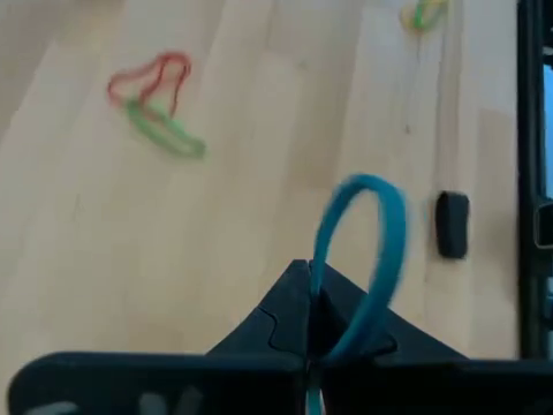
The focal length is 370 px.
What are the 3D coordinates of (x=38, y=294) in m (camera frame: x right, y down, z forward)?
(-0.179, 0.065, 0.270)

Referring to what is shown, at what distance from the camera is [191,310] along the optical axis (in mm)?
289

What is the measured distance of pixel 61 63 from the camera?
0.326m

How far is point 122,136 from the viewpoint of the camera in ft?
1.043

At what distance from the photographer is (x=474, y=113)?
40.0 cm

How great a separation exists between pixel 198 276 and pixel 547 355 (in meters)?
0.313

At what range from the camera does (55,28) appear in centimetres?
33.5

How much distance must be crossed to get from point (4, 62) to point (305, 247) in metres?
0.310

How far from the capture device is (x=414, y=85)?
1.297 feet

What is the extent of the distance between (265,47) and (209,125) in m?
0.105

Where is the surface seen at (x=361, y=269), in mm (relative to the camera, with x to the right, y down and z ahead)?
(73, 53, 326)

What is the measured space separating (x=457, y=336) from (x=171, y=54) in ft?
1.193

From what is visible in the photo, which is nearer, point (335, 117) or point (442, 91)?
point (335, 117)

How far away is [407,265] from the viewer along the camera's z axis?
1.100 feet

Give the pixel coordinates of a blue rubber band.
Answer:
(361,265)

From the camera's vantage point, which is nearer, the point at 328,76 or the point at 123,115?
the point at 123,115

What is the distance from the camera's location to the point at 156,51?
1.142 ft

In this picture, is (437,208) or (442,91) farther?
(442,91)
